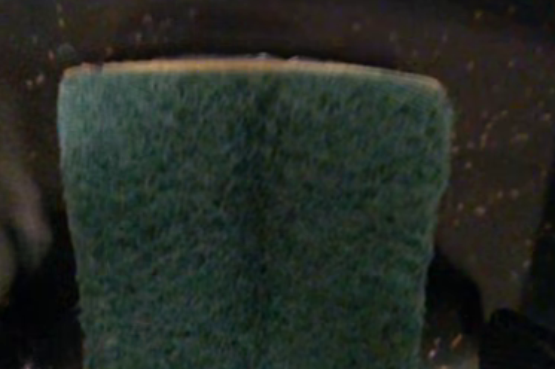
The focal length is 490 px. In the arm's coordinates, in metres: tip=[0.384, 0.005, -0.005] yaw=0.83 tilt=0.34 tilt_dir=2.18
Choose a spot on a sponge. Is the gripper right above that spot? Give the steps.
Sponge: pixel (255, 237)
Where the gripper would land: (246, 334)
Gap right in the picture: about 0.000 m
Gap up in the picture: about 0.023 m
Picture right, in the arm's axes = (cos(yaw), sin(yaw)) = (cos(0.83), sin(0.83)) = (0.675, 0.738)
Picture up, in the arm's axes = (-sin(yaw), cos(yaw)) = (-0.738, 0.675)
Move = gap right * picture right + gap up * picture up = 0.000 * (0.675, 0.738) + 0.023 * (-0.738, 0.675) = (-0.017, 0.016) m
Target = tip + move = (0.384, 0.005) + (-0.017, 0.016) = (0.367, 0.021) m
Length of the move = sqrt((-0.017)^2 + 0.016^2) = 0.023 m
Lined up (within 0.02 m)? 0.023 >= 0.02, so no
